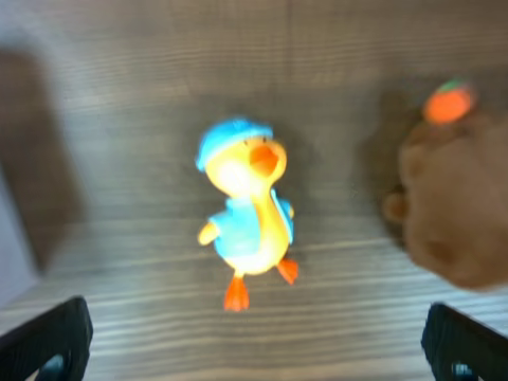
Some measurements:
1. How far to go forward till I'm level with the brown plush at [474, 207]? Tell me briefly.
I'd say 100 millimetres.
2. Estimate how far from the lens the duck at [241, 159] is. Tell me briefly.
Close to 208 millimetres.
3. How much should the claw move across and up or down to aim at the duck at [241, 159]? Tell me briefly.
Move the gripper 14 millimetres left and 1 millimetre up.
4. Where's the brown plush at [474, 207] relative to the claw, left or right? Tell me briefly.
Right, as far as I can tell.
